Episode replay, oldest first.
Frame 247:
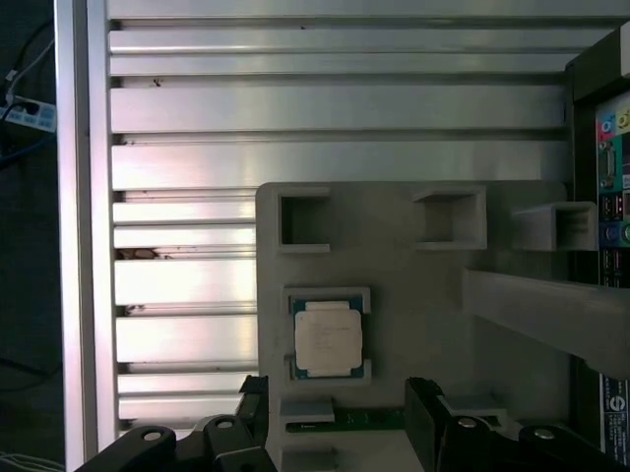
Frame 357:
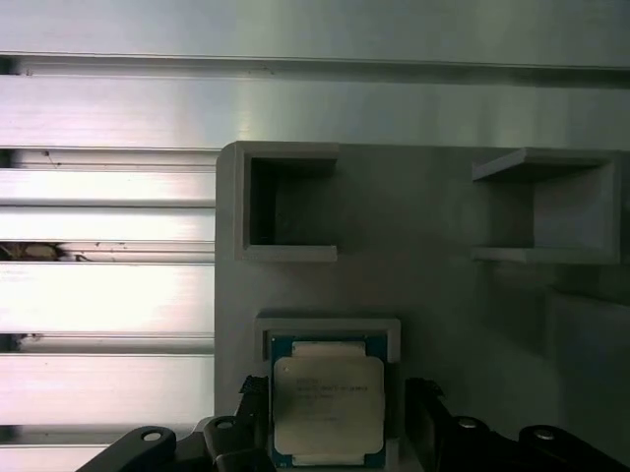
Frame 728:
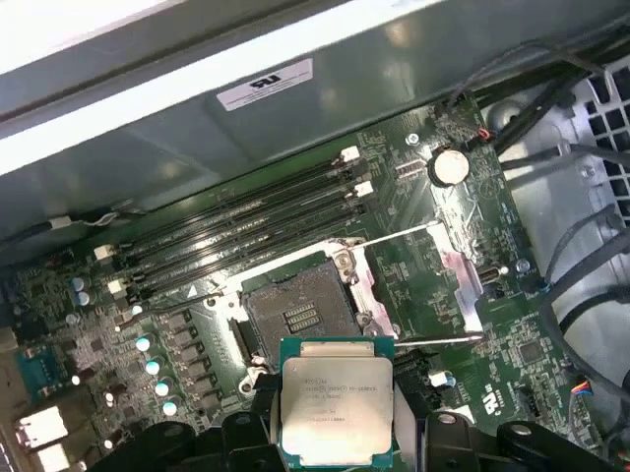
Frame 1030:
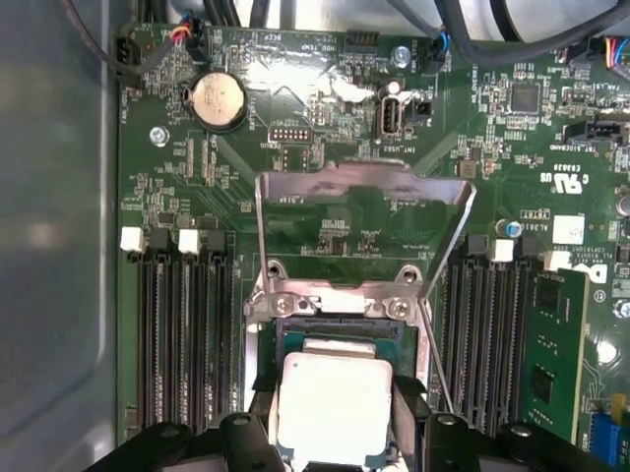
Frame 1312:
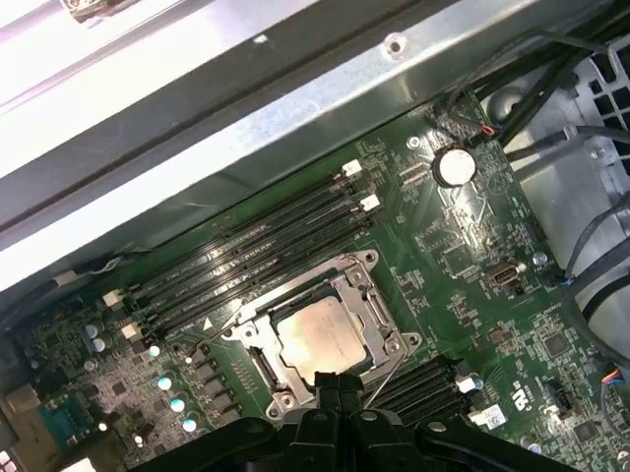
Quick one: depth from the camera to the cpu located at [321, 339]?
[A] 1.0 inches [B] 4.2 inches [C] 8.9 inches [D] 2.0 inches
[C]
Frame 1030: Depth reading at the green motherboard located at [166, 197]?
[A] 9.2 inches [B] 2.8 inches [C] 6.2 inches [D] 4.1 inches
[C]
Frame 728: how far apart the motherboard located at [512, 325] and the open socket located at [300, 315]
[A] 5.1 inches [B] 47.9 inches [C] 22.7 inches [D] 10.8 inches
[A]
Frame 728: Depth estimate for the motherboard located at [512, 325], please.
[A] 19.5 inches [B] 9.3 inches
[B]
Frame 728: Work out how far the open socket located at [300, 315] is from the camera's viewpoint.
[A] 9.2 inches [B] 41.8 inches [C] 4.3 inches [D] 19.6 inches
[A]
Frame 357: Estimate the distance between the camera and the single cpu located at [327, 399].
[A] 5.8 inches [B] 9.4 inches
[A]
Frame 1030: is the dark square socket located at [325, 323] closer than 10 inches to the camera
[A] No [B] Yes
[B]
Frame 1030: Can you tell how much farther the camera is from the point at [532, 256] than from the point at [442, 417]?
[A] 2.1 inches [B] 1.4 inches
[B]
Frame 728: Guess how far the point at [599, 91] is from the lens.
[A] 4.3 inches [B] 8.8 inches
[B]
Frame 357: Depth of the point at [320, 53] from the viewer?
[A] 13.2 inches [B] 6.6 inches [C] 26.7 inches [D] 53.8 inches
[B]
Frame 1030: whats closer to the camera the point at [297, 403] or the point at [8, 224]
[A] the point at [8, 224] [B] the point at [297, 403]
[A]
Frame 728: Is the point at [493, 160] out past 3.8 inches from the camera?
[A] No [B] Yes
[B]
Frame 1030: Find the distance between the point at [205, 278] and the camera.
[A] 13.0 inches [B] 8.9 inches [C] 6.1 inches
[C]
